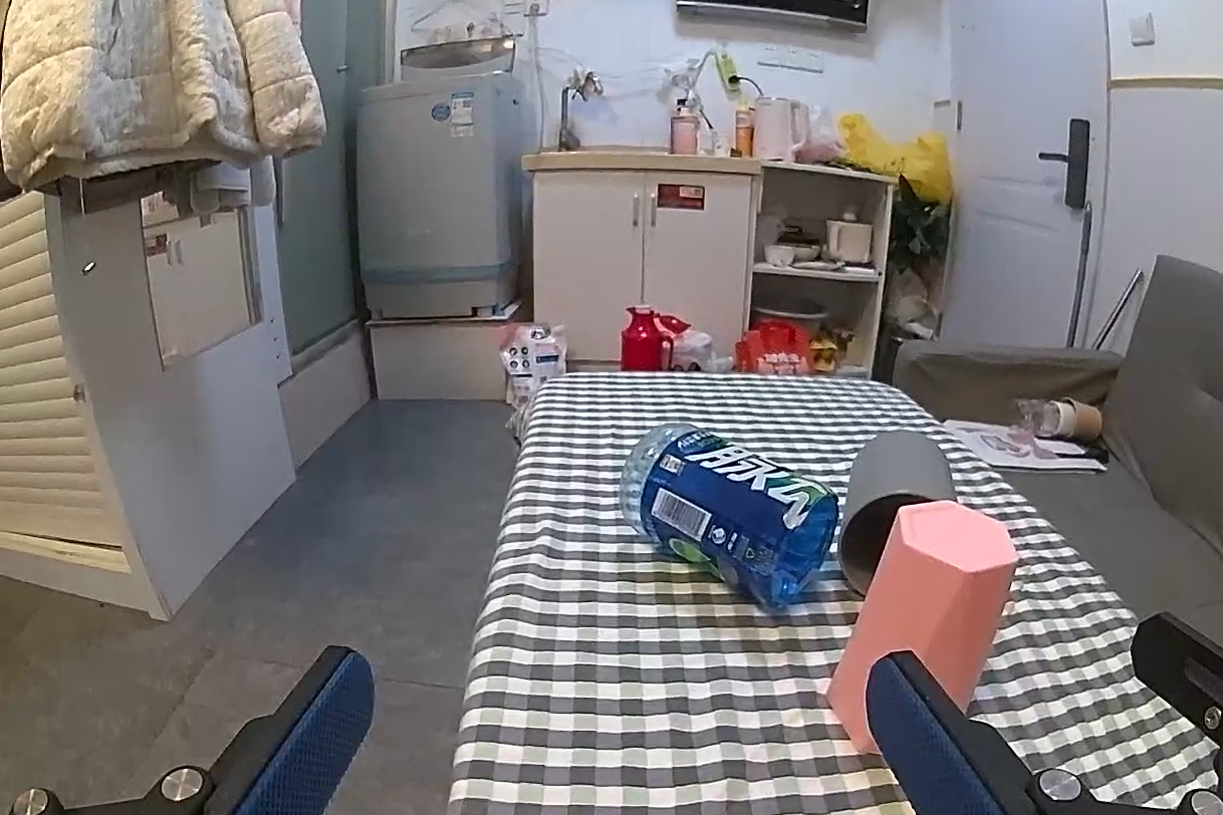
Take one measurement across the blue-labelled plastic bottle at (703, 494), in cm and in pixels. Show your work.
Real size: about 12.2 cm
Edges: (630, 452), (822, 564)
Size in pixels = sqrt((822 - 630)^2 + (564 - 452)^2) = 222 px
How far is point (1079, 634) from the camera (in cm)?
27.5
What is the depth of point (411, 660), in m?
0.951
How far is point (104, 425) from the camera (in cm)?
79.3
